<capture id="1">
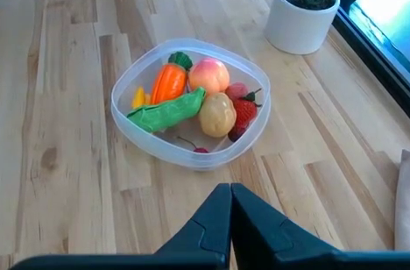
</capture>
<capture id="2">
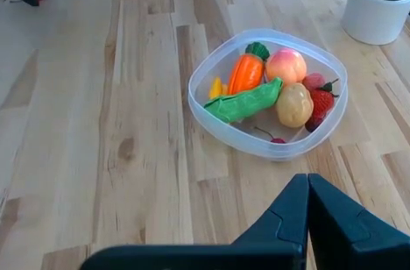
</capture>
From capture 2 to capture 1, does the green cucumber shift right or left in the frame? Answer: Left.
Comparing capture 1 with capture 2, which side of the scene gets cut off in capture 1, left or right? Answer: Left.
